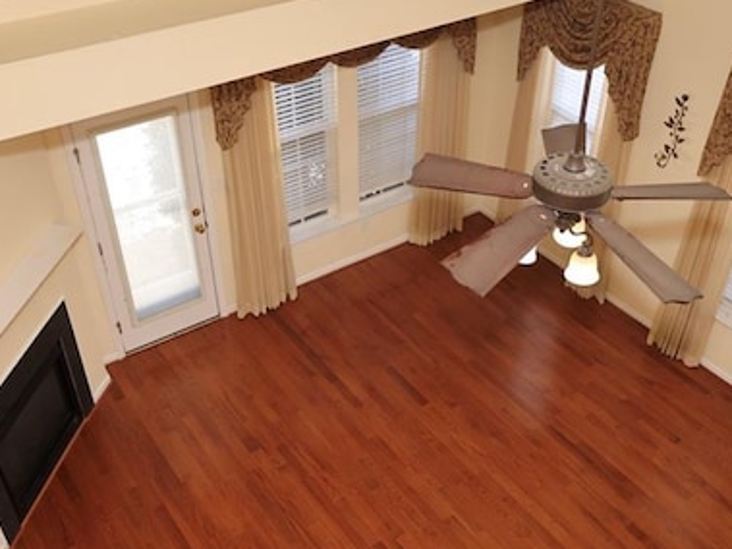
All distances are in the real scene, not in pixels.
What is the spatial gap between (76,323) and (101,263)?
51 cm

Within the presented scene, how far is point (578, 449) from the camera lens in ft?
19.4

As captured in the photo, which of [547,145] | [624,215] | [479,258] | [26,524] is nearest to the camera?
[479,258]

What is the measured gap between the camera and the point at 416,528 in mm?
5381

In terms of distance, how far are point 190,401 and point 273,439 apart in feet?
2.49

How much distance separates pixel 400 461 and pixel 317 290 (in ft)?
6.60

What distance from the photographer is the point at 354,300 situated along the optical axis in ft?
23.7

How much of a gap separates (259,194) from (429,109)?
1711mm

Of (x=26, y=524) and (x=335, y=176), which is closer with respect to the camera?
(x=26, y=524)

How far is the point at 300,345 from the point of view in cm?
677

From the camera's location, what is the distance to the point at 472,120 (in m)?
7.59

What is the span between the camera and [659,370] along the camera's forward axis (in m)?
6.53

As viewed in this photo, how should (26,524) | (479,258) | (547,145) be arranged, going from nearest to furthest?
(479,258) → (547,145) → (26,524)

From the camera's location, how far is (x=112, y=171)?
5938 millimetres

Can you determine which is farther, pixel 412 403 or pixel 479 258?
pixel 412 403

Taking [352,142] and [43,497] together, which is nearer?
[43,497]

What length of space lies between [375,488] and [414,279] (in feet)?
7.66

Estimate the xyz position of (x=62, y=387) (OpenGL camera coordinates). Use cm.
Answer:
(-209, -78, -581)

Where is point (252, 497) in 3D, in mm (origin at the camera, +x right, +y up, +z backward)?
(-762, -1499, -5581)

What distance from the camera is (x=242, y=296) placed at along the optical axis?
273 inches

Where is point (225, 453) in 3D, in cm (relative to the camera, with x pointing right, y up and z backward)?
(-99, -126, -588)

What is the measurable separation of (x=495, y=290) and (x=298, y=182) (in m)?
1.97

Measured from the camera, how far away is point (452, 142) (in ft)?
24.0
